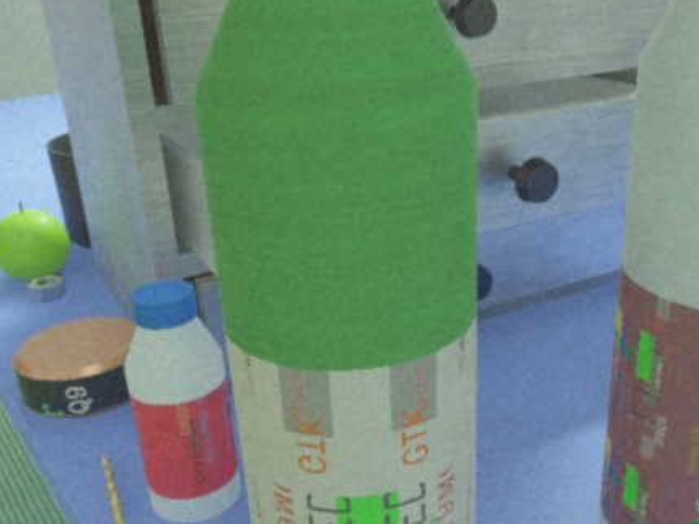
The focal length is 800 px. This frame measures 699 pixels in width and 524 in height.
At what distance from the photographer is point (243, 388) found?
0.865ft

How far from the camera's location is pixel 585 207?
0.518m

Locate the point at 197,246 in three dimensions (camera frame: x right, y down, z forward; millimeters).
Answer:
(-89, -9, 478)

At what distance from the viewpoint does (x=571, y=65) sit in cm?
57.2

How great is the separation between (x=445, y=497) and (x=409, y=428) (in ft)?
0.121

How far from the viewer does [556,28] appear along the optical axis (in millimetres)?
542

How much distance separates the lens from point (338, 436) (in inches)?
9.79

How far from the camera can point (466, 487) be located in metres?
0.282

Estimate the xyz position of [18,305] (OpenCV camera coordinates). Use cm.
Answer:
(-27.8, 3.7, 69.2)

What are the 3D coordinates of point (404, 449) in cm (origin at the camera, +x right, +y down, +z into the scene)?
(1.8, 6.1, 25.3)

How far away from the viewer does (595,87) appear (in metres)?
0.648

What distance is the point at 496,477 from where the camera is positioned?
16.93 inches

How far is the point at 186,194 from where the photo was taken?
0.474 metres

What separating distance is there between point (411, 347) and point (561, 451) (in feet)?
0.805
